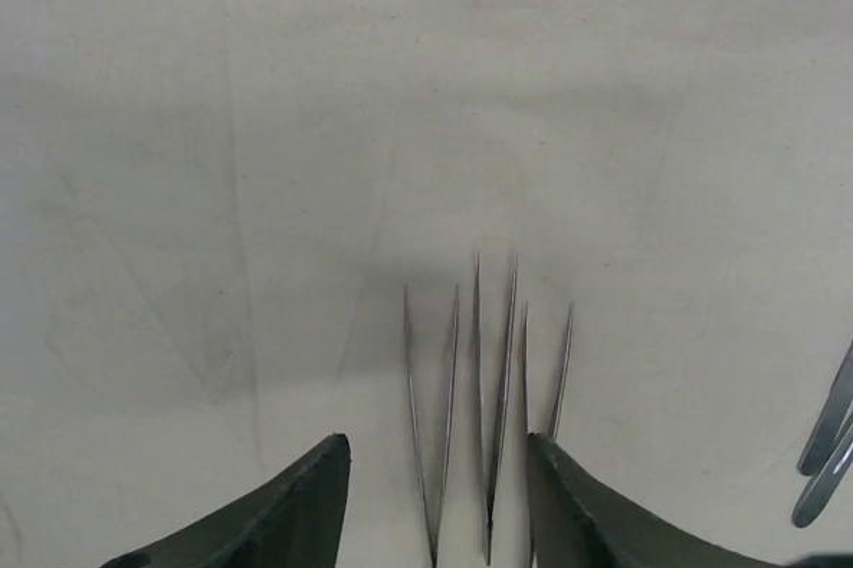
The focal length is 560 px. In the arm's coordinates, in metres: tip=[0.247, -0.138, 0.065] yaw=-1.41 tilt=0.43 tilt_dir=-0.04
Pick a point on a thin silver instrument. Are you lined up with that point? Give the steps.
Thin silver instrument: at (820, 489)
Going straight down, the gripper lands at: (429, 354)
Gap right in the picture ≈ 0.172 m
Gap up in the picture ≈ -0.072 m
Picture right, in the arm's axes = (cos(yaw), sin(yaw)) = (cos(-1.41), sin(-1.41)) = (0.160, -0.987)
Picture up, in the arm's axes = (-sin(yaw), cos(yaw)) = (0.987, 0.160)
Move = gap right × picture right + gap up × picture up = 0.172 × (0.160, -0.987) + (-0.072) × (0.987, 0.160) = (-0.044, -0.181) m
Target = tip + move = (0.247, -0.138) + (-0.044, -0.181) = (0.203, -0.319) m
Length of the move = √((-0.044)² + (-0.181)²) = 0.186 m
Lined up (within 0.02 m)? 0.186 ≥ 0.02, so no
